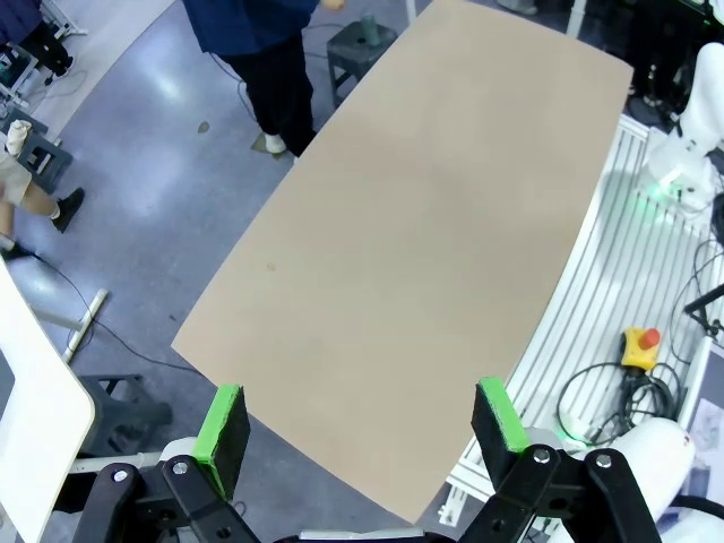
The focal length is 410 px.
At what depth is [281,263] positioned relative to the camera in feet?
2.66

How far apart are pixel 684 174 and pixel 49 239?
126.65 inches

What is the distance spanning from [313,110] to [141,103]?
1.35m

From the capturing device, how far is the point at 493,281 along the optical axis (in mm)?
726

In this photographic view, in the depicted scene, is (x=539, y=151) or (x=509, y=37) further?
(x=509, y=37)

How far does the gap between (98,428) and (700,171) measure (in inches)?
82.42

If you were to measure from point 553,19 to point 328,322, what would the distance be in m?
2.47

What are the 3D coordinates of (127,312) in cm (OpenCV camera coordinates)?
(-120.9, 17.5, 189.0)

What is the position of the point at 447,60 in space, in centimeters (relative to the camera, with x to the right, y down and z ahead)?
(21.6, -54.2, 90.6)

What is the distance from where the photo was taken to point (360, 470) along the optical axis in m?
0.67

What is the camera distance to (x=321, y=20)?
7.533 ft

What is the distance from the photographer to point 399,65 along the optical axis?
926mm

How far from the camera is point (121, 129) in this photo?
2.35m

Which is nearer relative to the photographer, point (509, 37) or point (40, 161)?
point (509, 37)

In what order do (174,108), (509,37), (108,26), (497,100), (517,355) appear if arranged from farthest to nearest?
(108,26)
(174,108)
(509,37)
(497,100)
(517,355)

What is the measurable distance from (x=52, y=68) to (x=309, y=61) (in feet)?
9.43

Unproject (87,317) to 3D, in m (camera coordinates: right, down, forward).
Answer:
(-1.476, 0.208, 1.875)

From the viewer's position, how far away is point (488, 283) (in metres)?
0.73

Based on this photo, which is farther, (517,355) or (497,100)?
(497,100)

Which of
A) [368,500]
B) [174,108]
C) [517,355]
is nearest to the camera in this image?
[517,355]

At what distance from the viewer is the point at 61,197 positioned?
228.2 centimetres

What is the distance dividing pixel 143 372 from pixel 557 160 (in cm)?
192.0

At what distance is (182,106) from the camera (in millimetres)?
2276
